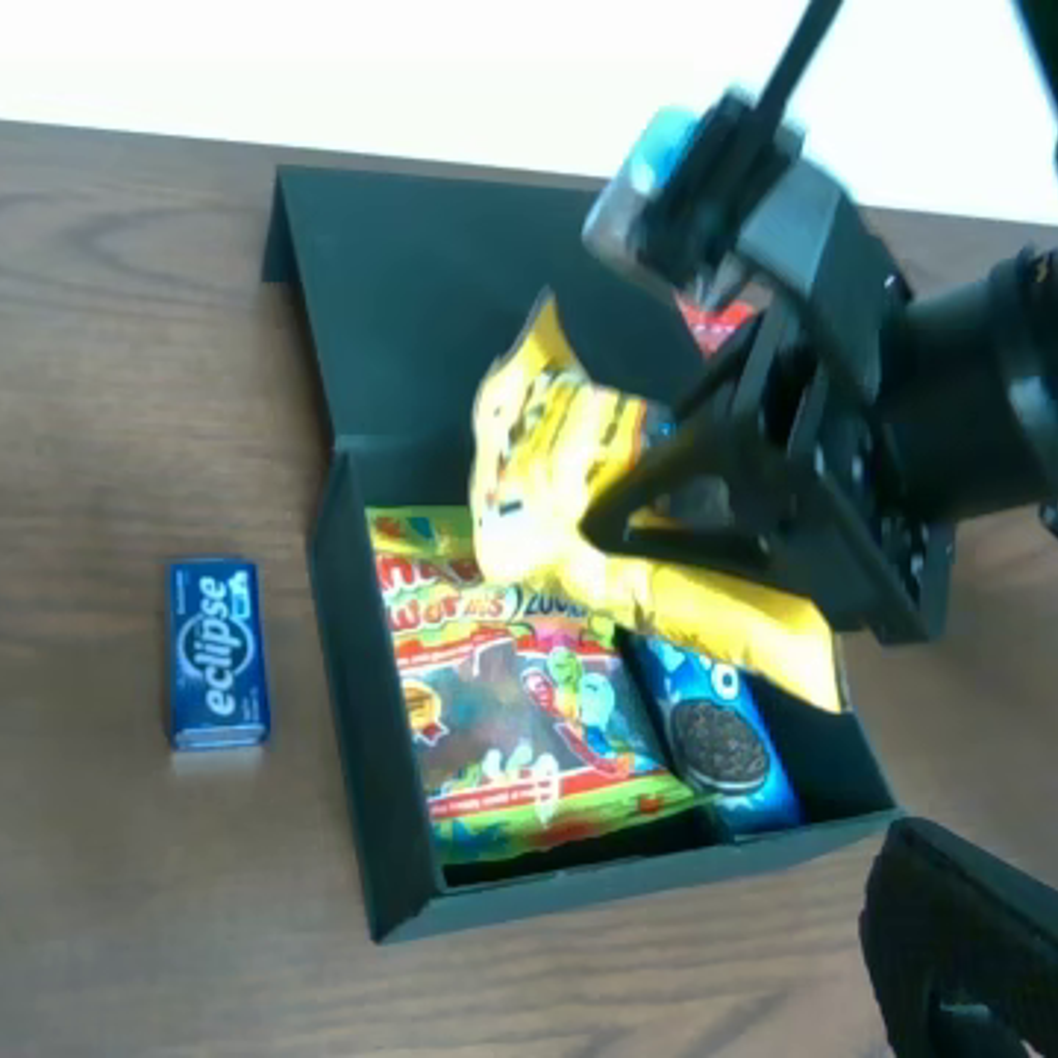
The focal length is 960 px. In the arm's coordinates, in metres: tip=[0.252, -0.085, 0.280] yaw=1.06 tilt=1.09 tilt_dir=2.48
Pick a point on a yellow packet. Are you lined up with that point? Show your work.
Yellow packet: at (559, 427)
Spot straight below the gripper: below the picture
Offset right in the picture ~ 0.081 m
Offset up in the picture ~ 0.177 m
Picture right, in the arm's axes = (cos(yaw), sin(yaw)) = (cos(1.06), sin(1.06)) = (0.489, 0.872)
Picture up, in the arm's axes = (-sin(yaw), cos(yaw)) = (-0.872, 0.489)
Move = offset right * picture right + offset up * picture up = 0.081 * (0.489, 0.872) + 0.177 * (-0.872, 0.489) = (-0.115, 0.157) m
New position = tip + move = (0.252, -0.085) + (-0.115, 0.157) = (0.137, 0.072) m
Distance to move = sqrt((-0.115)**2 + 0.157**2) = 0.195 m
Lined up (within 0.02 m)? 0.195 >= 0.02, so no
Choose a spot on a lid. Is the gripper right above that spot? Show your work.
Lid: at (421, 260)
Spot straight below the gripper: below the picture
Offset right in the picture ~ 0.057 m
Offset up in the picture ~ 0.347 m
Picture right, in the arm's axes = (cos(yaw), sin(yaw)) = (cos(1.06), sin(1.06)) = (0.489, 0.872)
Picture up, in the arm's axes = (-sin(yaw), cos(yaw)) = (-0.872, 0.489)
Move = offset right * picture right + offset up * picture up = 0.057 * (0.489, 0.872) + 0.347 * (-0.872, 0.489) = (-0.275, 0.219) m
New position = tip + move = (0.252, -0.085) + (-0.275, 0.219) = (-0.023, 0.134) m
Distance to move = sqrt((-0.275)**2 + 0.219**2) = 0.352 m
Lined up (within 0.02 m)? 0.352 >= 0.02, so no
